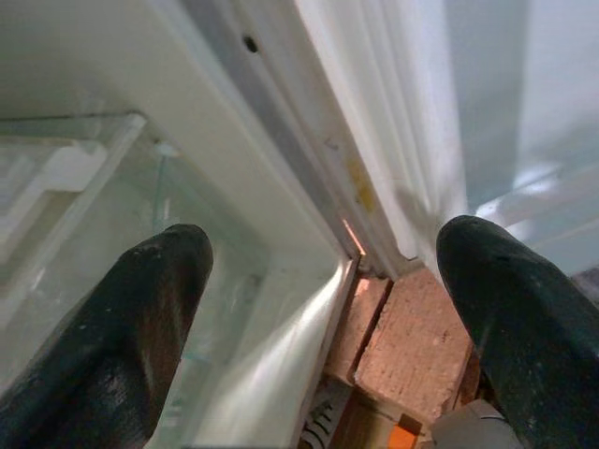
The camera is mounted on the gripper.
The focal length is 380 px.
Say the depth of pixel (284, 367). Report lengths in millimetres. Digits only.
360
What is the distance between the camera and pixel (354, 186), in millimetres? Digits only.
288
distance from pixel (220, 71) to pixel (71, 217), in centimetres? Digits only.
13.3
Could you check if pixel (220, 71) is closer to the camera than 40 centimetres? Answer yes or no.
yes
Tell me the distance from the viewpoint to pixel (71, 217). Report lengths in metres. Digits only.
0.240
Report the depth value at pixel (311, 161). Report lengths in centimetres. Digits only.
27.8
